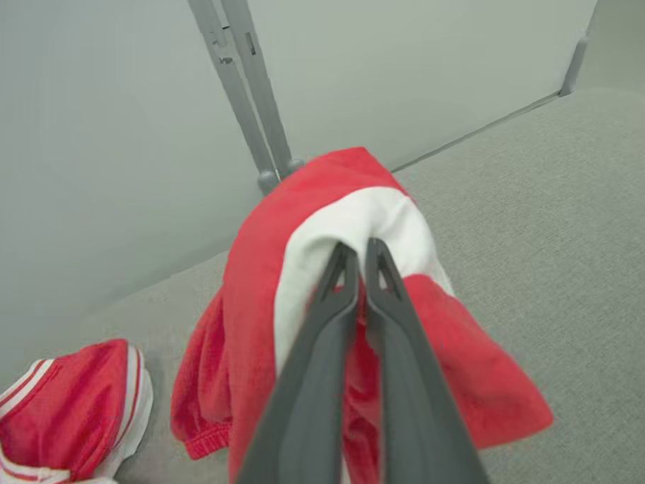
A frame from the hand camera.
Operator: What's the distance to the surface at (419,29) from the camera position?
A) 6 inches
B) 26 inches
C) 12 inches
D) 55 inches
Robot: B
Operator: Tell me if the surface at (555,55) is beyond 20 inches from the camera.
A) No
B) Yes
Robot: B
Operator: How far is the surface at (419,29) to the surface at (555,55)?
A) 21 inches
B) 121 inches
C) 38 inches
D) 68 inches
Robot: A
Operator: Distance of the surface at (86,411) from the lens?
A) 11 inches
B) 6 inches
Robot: A
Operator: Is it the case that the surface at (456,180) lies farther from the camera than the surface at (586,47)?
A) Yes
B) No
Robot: B
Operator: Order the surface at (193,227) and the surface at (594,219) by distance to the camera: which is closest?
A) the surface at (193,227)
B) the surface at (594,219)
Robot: B
